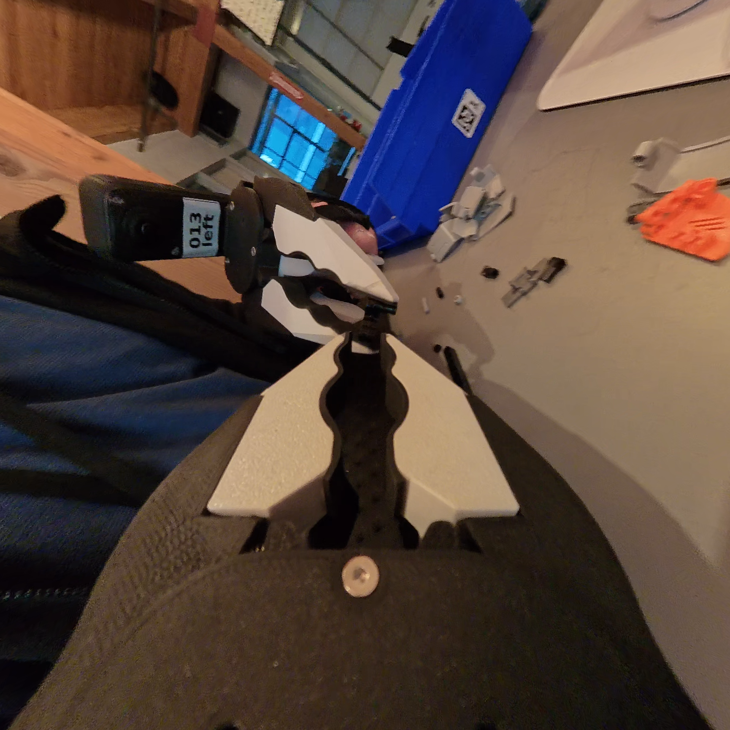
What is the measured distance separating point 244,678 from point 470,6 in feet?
1.740

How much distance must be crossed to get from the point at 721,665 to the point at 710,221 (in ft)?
0.542

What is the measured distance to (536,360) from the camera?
0.187 m

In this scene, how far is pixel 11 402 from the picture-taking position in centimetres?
20.0

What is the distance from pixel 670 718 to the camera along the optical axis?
39 millimetres

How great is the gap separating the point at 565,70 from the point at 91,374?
0.486 meters

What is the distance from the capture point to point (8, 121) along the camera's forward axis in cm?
56.1

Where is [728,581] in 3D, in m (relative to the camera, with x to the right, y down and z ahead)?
(0.114, 0.068, 0.096)

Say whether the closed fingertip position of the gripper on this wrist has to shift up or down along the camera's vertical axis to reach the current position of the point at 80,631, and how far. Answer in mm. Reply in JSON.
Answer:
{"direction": "down", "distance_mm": 55}

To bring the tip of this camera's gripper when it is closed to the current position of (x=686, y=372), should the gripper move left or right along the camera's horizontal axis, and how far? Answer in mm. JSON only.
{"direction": "right", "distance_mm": 130}

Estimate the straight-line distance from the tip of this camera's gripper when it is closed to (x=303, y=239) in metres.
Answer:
0.072

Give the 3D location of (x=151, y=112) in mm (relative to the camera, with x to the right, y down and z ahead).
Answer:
(-2739, -3248, 3937)

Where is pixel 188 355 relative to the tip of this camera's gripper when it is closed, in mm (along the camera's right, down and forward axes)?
(-186, 5, 168)

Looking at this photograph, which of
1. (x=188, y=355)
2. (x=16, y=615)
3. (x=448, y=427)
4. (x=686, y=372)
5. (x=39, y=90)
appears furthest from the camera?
(x=39, y=90)

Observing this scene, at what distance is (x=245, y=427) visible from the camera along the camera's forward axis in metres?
0.082

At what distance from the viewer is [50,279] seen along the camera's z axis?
271 millimetres

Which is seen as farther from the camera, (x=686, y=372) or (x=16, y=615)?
(x=16, y=615)

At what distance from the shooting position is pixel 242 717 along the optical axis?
37 mm

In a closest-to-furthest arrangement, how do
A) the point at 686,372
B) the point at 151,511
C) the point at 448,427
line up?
the point at 151,511 → the point at 448,427 → the point at 686,372

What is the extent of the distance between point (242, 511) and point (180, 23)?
5796mm

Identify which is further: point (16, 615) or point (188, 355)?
point (188, 355)

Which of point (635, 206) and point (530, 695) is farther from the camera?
point (635, 206)

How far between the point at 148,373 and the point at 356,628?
0.312 m

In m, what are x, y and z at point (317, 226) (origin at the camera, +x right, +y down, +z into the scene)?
(-0.026, -0.076, 0.167)

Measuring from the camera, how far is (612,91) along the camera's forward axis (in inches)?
8.39

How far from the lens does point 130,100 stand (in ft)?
12.244

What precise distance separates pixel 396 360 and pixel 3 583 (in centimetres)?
23.7
